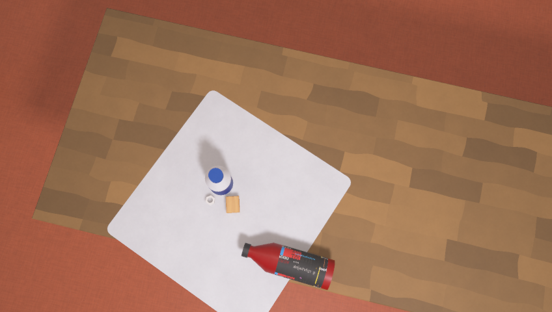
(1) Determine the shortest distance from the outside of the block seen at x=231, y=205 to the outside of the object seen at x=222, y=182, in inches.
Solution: 0.2 inches
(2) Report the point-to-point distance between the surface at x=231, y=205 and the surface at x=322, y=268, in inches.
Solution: 9.6 inches
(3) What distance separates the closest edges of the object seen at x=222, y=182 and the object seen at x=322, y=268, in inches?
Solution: 4.6 inches
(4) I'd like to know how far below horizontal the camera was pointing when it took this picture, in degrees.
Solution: 77 degrees
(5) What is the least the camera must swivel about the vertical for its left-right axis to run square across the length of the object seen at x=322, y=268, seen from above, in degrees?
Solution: 76 degrees
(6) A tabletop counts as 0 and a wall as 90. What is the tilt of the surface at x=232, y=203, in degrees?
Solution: 0 degrees
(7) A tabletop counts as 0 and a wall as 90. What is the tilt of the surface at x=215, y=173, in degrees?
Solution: 0 degrees
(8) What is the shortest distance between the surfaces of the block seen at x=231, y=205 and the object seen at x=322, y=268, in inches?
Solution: 2.8 inches
